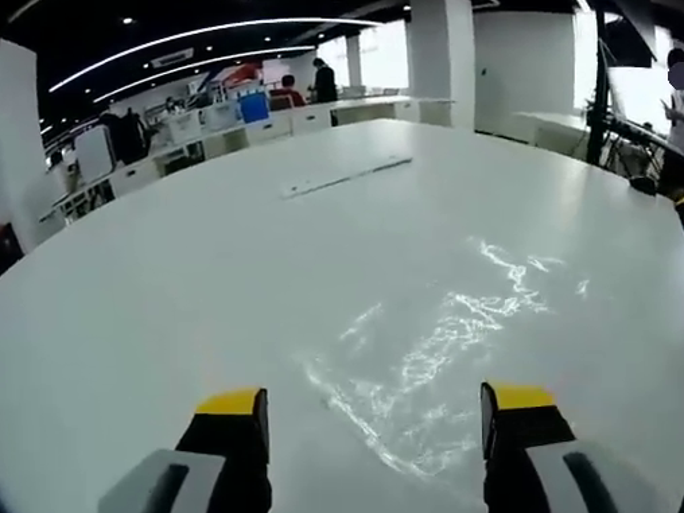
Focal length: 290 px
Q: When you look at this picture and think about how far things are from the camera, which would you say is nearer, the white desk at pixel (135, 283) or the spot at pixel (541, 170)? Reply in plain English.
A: The white desk at pixel (135, 283) is the nearer one.
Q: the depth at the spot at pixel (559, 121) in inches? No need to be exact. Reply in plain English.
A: About 60 inches.
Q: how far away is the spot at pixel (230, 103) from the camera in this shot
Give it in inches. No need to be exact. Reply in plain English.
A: Looks like 81 inches.
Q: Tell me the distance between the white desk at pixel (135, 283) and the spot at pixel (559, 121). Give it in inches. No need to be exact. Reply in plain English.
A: Looks like 99 inches.
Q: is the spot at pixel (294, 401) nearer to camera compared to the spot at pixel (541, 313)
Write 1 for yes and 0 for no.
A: 1
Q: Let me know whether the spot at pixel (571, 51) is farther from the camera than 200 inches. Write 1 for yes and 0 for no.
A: 0
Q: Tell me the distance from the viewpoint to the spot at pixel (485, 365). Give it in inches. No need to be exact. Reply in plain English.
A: Estimated at 6 inches.
